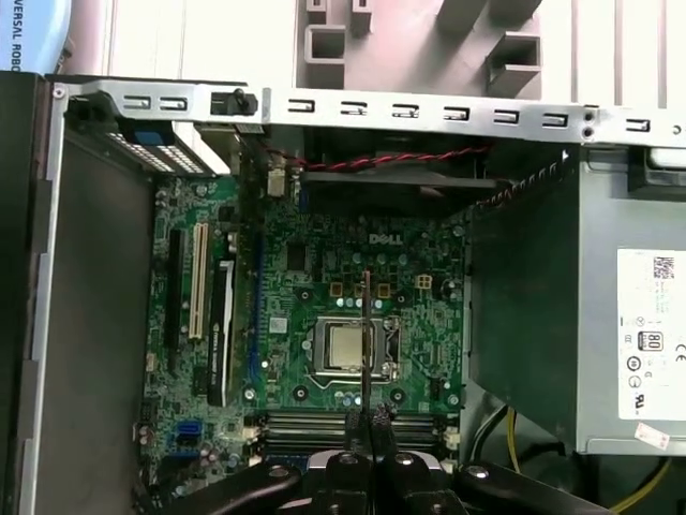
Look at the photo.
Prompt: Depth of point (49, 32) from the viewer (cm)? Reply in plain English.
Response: By my estimate, point (49, 32) is 30.7 centimeters from the camera.

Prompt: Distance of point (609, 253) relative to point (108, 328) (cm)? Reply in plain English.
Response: The actual distance between point (108, 328) and point (609, 253) is close to 29.2 centimeters.

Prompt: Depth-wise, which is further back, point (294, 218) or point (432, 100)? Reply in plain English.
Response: Comparing point (432, 100) and point (294, 218), the more distant object is point (294, 218).

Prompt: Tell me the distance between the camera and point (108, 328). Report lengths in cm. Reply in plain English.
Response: Point (108, 328) sits 27.6 centimeters from the camera.

